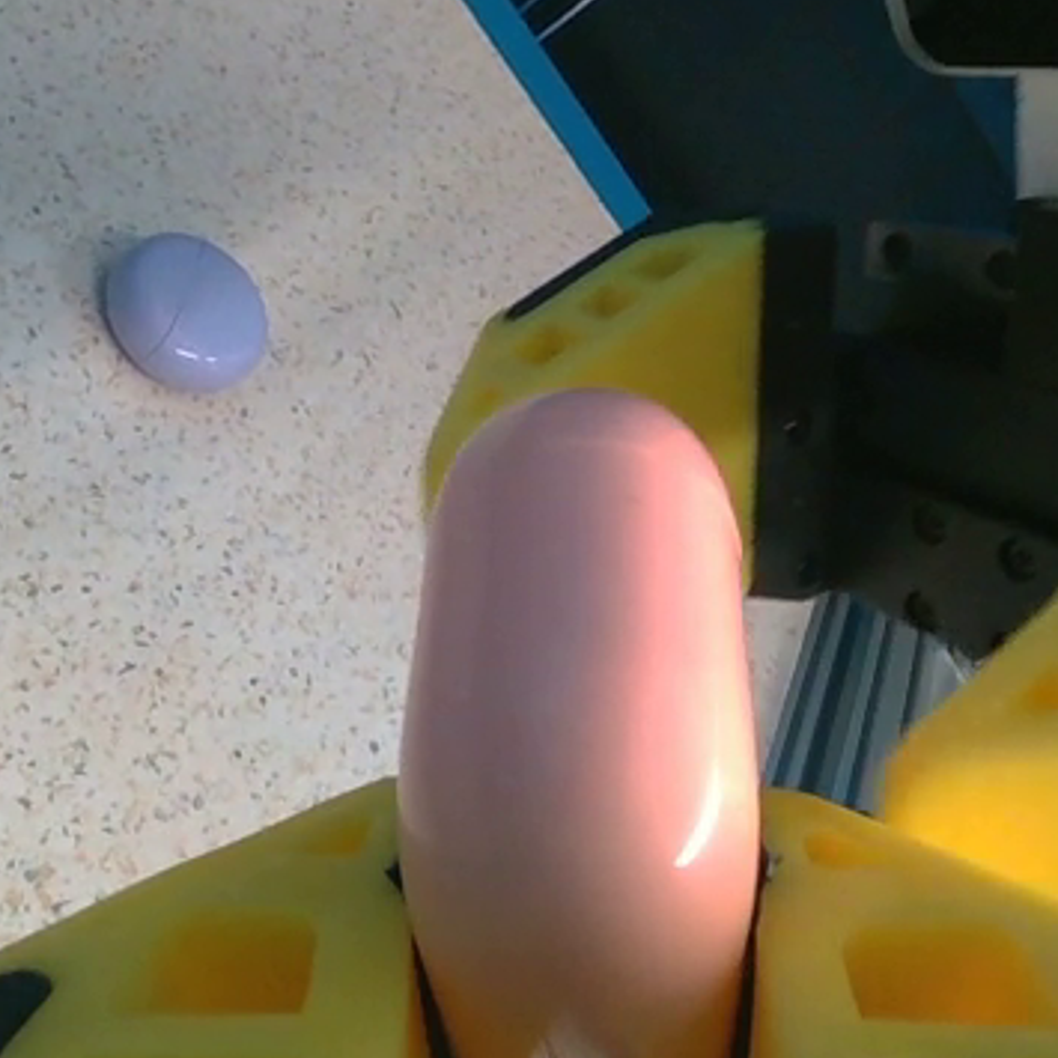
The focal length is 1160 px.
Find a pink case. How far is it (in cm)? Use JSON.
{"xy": [582, 728], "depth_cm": 6.1}
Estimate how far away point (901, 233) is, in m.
0.181
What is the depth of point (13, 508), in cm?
28.8
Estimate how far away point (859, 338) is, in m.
0.186
